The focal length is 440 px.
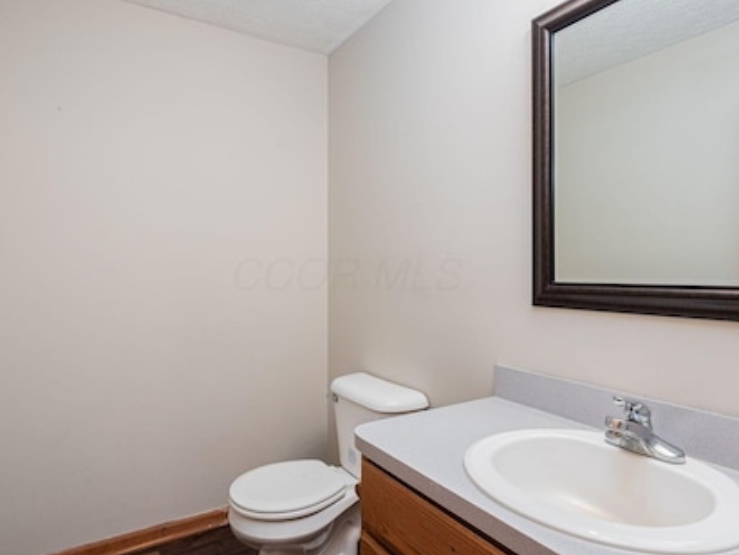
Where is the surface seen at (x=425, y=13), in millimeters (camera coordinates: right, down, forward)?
(212, -1043, 1743)

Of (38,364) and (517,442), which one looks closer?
(517,442)

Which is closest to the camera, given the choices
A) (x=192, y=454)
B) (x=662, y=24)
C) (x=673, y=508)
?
(x=673, y=508)

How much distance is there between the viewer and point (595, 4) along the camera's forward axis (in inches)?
47.4

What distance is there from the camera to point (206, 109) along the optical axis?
2038 mm

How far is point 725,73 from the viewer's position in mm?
1006

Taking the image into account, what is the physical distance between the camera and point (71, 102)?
174 cm

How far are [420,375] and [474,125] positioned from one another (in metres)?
0.97

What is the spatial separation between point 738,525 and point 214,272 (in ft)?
6.37

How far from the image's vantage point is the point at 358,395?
1.80 metres

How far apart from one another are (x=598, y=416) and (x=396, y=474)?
56cm

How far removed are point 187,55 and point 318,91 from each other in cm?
69

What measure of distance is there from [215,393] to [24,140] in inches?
52.5

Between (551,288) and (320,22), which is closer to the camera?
(551,288)

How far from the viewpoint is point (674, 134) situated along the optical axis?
109cm

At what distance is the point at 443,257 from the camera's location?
169cm

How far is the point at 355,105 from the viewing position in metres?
2.19

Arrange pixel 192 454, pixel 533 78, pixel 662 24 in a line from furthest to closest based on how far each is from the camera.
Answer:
pixel 192 454 > pixel 533 78 > pixel 662 24

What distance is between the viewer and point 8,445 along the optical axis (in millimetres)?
1658

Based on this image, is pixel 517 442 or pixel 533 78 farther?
pixel 533 78

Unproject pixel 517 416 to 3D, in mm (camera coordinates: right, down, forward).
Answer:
(412, 391, 1279)

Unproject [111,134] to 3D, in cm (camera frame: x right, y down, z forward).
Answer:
(-111, -61, 182)

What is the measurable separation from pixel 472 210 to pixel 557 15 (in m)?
0.61
